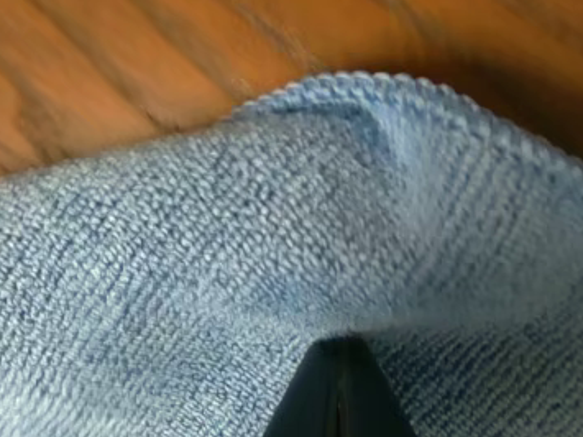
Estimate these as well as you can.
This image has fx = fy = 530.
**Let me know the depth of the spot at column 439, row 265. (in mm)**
85 millimeters

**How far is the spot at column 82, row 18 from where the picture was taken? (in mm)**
101 millimeters

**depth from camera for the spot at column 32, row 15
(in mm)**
104 millimeters

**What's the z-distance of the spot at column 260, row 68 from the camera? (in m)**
0.095 meters

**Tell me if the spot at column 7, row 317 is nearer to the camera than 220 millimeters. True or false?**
True

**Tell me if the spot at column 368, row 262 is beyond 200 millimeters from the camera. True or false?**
False

